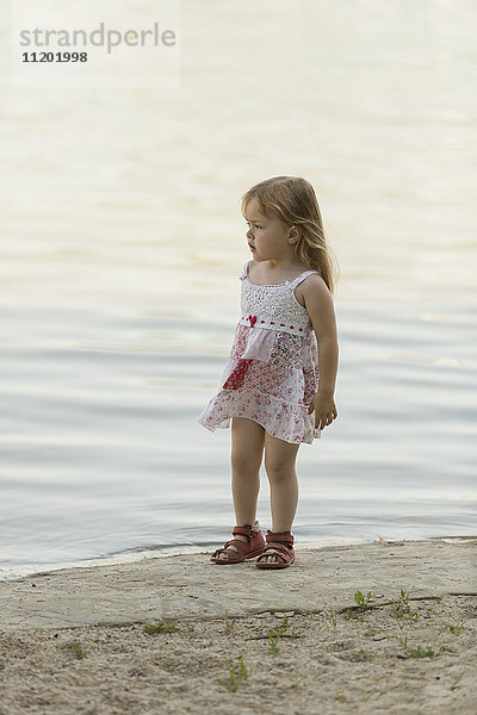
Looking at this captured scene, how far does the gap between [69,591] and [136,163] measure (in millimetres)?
31239

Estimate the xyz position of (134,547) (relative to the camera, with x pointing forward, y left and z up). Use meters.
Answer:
(11.32, 0.47, -0.86)

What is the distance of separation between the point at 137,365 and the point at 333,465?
384 centimetres

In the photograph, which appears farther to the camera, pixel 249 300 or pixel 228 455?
pixel 228 455

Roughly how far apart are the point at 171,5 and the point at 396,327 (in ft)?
143

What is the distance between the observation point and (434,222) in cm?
3234

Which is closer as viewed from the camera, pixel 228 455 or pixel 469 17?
pixel 228 455

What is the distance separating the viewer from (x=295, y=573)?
30.6 feet

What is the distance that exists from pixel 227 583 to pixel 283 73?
51007 millimetres

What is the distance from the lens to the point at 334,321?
9492 mm

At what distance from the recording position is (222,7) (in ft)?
240

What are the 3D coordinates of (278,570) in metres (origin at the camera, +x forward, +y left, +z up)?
(9.50, -0.15, -0.81)

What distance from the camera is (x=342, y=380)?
17.2 m

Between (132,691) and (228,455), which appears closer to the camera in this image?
(132,691)

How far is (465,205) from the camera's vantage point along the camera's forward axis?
1379 inches

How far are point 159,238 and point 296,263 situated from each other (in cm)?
1839

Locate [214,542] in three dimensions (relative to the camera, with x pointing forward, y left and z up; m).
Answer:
(11.45, 0.11, -0.85)

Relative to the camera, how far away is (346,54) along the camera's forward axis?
6378 centimetres

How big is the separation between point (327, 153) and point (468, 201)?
8595 millimetres

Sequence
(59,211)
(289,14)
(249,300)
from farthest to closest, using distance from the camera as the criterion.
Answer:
(289,14) → (59,211) → (249,300)

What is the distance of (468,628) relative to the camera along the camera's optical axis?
792 cm

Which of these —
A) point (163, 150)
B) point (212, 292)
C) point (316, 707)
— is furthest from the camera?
point (163, 150)

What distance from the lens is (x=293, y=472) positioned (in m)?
9.77
